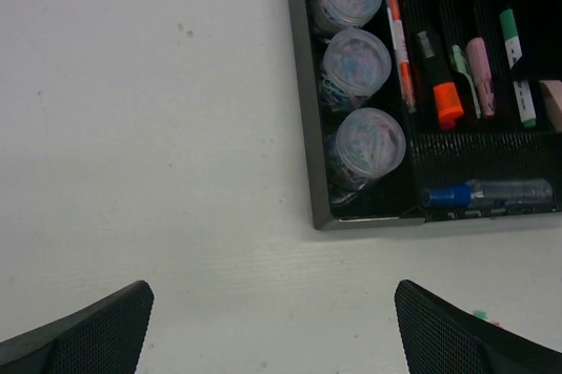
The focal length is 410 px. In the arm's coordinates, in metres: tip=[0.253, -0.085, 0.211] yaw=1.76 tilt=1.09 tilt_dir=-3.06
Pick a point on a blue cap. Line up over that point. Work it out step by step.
Blue cap: pixel (456, 195)
Going straight down, the gripper lands at: (228, 326)
Offset right in the picture ~ 0.202 m
Offset up in the picture ~ 0.120 m
Picture right, in the arm's axes = (cos(yaw), sin(yaw)) = (cos(1.76), sin(1.76)) = (-0.188, 0.982)
Picture up, in the arm's axes = (-sin(yaw), cos(yaw)) = (-0.982, -0.188)
Move = offset right * picture right + offset up * picture up = 0.202 * (-0.188, 0.982) + 0.120 * (-0.982, -0.188) = (-0.156, 0.176) m
Goal = tip + move = (0.253, -0.085) + (-0.156, 0.176) = (0.097, 0.091) m
Distance to move = sqrt((-0.156)**2 + 0.176**2) = 0.235 m
Already lined up (within 0.02 m)? 0.235 >= 0.02, so no
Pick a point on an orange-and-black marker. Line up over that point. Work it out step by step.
Orange-and-black marker: pixel (448, 106)
Going straight down, the gripper lands at: (228, 326)
Offset right in the picture ~ 0.195 m
Offset up in the picture ~ 0.205 m
Picture right, in the arm's axes = (cos(yaw), sin(yaw)) = (cos(1.76), sin(1.76)) = (-0.188, 0.982)
Picture up, in the arm's axes = (-sin(yaw), cos(yaw)) = (-0.982, -0.188)
Move = offset right * picture right + offset up * picture up = 0.195 * (-0.188, 0.982) + 0.205 * (-0.982, -0.188) = (-0.238, 0.153) m
Goal = tip + move = (0.253, -0.085) + (-0.238, 0.153) = (0.015, 0.068) m
Distance to move = sqrt((-0.238)**2 + 0.153**2) = 0.283 m
Already lined up (within 0.02 m)? 0.283 >= 0.02, so no
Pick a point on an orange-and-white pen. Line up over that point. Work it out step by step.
Orange-and-white pen: pixel (395, 13)
Going straight down, the gripper lands at: (228, 326)
Offset right in the picture ~ 0.159 m
Offset up in the picture ~ 0.324 m
Picture right, in the arm's axes = (cos(yaw), sin(yaw)) = (cos(1.76), sin(1.76)) = (-0.188, 0.982)
Picture up, in the arm's axes = (-sin(yaw), cos(yaw)) = (-0.982, -0.188)
Move = offset right * picture right + offset up * picture up = 0.159 * (-0.188, 0.982) + 0.324 * (-0.982, -0.188) = (-0.348, 0.095) m
Goal = tip + move = (0.253, -0.085) + (-0.348, 0.095) = (-0.095, 0.010) m
Distance to move = sqrt((-0.348)**2 + 0.095**2) = 0.361 m
Already lined up (within 0.02 m)? 0.361 >= 0.02, so no
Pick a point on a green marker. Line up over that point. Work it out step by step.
Green marker: pixel (514, 52)
Going straight down, the gripper lands at: (228, 326)
Offset right in the picture ~ 0.260 m
Offset up in the picture ~ 0.262 m
Picture right, in the arm's axes = (cos(yaw), sin(yaw)) = (cos(1.76), sin(1.76)) = (-0.188, 0.982)
Picture up, in the arm's axes = (-sin(yaw), cos(yaw)) = (-0.982, -0.188)
Move = offset right * picture right + offset up * picture up = 0.260 * (-0.188, 0.982) + 0.262 * (-0.982, -0.188) = (-0.306, 0.206) m
Goal = tip + move = (0.253, -0.085) + (-0.306, 0.206) = (-0.053, 0.121) m
Distance to move = sqrt((-0.306)**2 + 0.206**2) = 0.369 m
Already lined up (within 0.02 m)? 0.369 >= 0.02, so no
